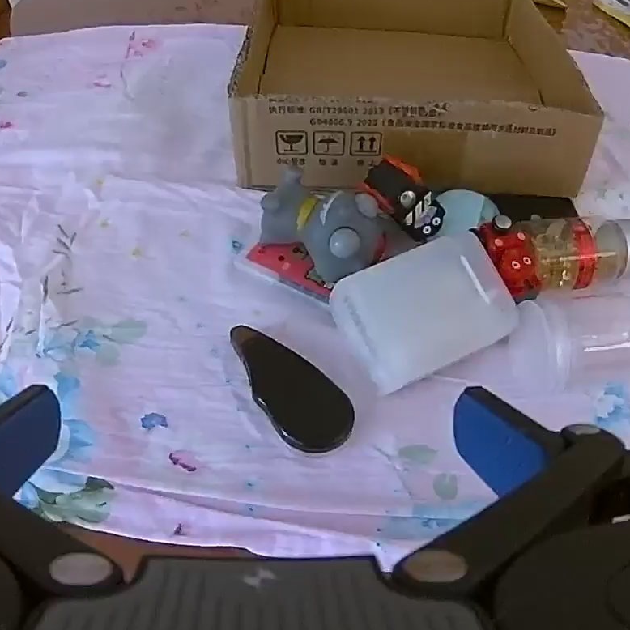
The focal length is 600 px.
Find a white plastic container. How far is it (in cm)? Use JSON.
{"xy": [415, 312], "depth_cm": 28.9}
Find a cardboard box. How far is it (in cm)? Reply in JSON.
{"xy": [447, 75], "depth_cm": 49.4}
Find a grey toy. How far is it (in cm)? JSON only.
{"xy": [338, 228], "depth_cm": 32.5}
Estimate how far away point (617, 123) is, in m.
0.470
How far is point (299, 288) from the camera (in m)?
0.346
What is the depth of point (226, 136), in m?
0.457
